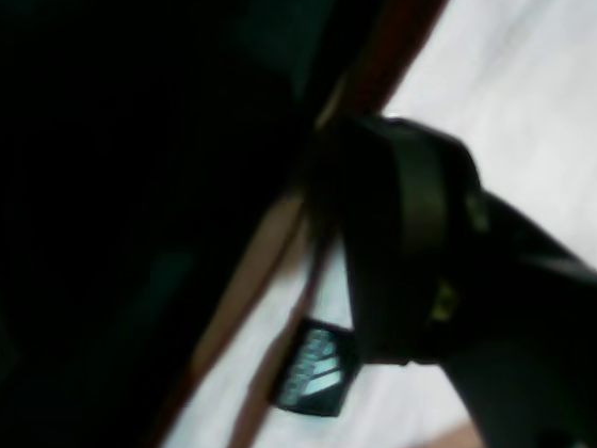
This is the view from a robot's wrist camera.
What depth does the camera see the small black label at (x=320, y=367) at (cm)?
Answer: The small black label at (x=320, y=367) sits about 9.5 cm away.
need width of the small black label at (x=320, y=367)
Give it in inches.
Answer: Maybe 0.4 in.
